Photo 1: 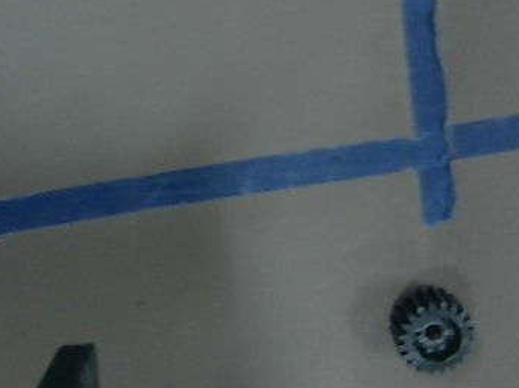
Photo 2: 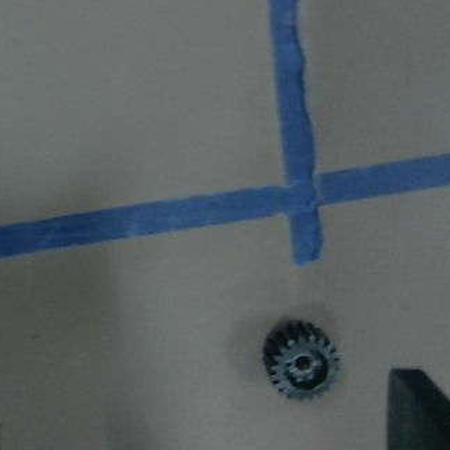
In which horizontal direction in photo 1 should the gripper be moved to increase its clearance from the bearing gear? left
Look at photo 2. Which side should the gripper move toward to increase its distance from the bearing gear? left
